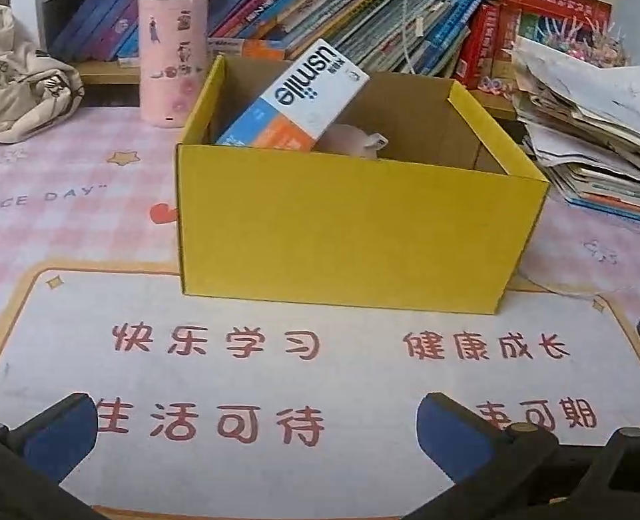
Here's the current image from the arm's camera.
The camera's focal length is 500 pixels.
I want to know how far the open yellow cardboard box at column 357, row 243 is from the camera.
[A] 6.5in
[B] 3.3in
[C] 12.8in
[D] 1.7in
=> C
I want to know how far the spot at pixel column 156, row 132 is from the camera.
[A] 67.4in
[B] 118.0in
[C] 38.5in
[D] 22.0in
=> D
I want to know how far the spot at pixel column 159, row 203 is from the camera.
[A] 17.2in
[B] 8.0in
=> A
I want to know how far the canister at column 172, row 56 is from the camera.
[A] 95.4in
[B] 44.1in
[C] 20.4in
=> C
